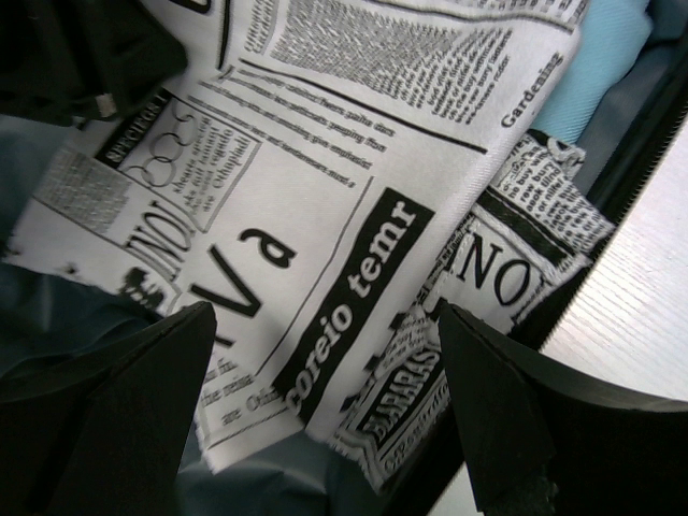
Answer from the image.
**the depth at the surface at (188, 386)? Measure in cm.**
12.4

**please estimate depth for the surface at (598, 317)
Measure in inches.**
9.6

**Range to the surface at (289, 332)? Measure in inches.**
7.5

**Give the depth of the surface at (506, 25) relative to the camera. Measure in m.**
0.152

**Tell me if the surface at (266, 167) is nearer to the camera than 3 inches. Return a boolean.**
false

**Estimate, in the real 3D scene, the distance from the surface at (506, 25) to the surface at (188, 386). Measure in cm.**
16.5

